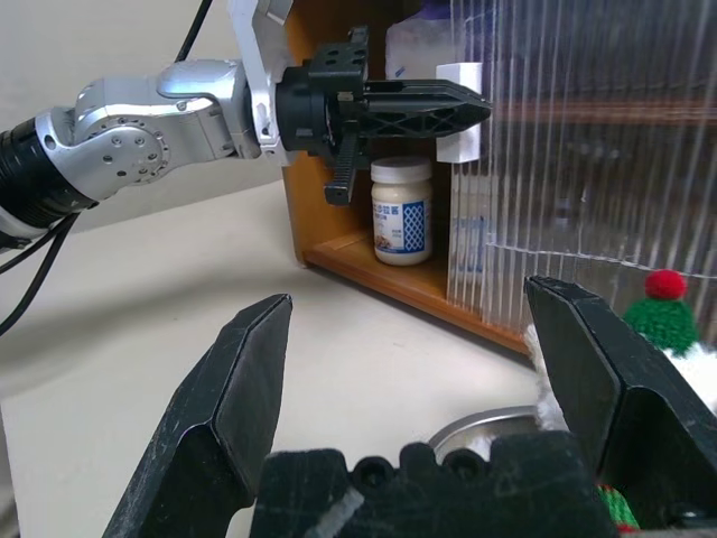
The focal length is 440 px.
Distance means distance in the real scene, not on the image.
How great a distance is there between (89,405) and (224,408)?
248mm

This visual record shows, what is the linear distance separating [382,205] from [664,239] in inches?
8.62

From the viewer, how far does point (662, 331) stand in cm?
15.5

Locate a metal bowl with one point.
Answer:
(493, 432)

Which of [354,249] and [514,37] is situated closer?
[514,37]

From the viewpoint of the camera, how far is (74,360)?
0.303m

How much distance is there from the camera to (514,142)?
0.253 metres

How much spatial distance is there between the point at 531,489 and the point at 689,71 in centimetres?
21.6

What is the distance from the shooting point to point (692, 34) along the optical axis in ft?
0.612

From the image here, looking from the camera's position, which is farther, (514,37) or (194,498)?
(514,37)

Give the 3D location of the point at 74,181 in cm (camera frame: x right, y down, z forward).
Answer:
(-16.8, -5.4, 26.4)

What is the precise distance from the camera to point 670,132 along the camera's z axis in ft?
0.657

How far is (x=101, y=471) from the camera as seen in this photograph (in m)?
0.218

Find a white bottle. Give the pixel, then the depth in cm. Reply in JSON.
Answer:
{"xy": [401, 206], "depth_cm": 37.9}

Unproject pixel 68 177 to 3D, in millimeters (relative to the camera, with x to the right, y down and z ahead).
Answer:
(-170, -55, 261)

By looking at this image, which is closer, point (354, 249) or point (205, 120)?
point (205, 120)

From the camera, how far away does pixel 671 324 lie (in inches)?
6.13

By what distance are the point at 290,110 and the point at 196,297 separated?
0.213m

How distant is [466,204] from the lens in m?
0.288
